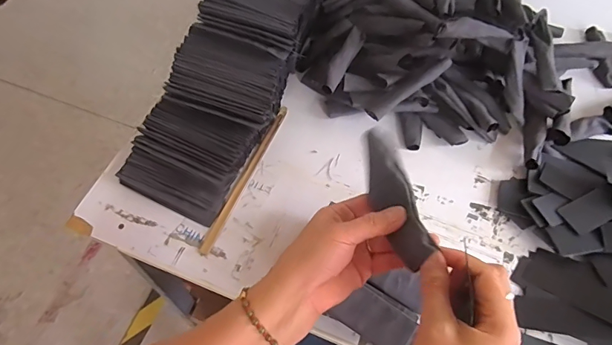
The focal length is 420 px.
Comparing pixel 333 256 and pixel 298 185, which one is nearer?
pixel 333 256

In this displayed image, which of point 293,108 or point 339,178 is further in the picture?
point 293,108

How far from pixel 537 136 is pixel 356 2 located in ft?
1.20

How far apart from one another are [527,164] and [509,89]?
12.1 cm

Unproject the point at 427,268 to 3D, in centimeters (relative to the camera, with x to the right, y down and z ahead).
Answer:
(9.6, 7.6, 32.9)

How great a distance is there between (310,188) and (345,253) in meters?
0.28

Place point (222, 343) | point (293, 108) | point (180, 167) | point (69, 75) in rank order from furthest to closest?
point (69, 75) > point (293, 108) > point (180, 167) > point (222, 343)

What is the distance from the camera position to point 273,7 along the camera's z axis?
24.75 inches

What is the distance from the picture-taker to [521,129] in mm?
692

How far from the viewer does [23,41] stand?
1.74m

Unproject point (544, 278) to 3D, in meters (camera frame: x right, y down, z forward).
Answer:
(0.319, 0.142, 0.559)

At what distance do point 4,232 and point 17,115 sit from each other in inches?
18.75

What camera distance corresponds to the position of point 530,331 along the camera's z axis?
0.54m

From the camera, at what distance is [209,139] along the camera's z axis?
0.60m

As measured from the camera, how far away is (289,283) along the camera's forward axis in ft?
1.14

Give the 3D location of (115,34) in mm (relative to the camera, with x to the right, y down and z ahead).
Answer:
(-822, -594, 1805)

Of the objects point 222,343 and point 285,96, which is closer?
point 222,343

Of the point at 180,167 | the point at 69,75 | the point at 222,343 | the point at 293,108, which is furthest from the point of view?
the point at 69,75

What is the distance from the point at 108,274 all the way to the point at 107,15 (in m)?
1.17

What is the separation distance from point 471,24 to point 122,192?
552mm

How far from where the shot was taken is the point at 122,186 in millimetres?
604

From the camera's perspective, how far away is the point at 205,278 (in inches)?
21.60

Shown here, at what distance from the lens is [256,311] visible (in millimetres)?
341
